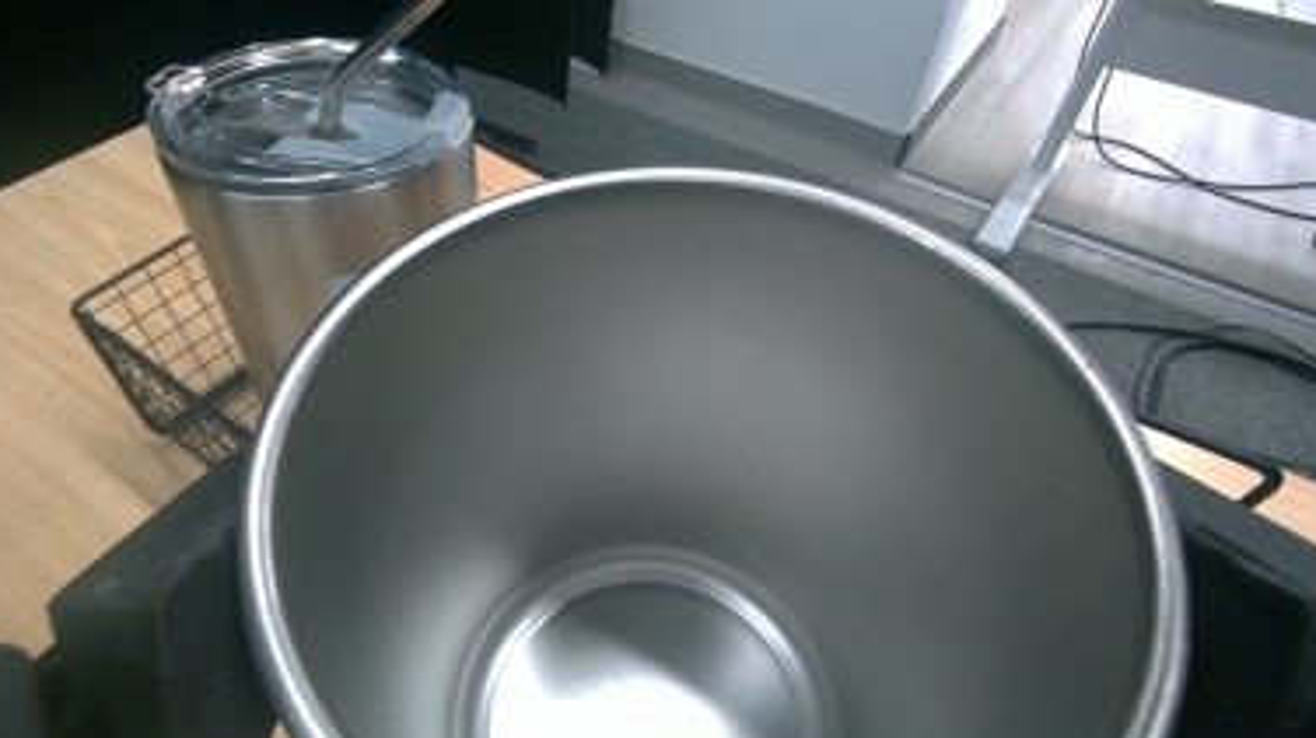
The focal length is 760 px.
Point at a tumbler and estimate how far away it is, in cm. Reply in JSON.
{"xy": [306, 194], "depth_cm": 19.5}
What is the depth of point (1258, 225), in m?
1.605
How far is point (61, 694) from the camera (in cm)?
5.8
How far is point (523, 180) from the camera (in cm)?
48.8
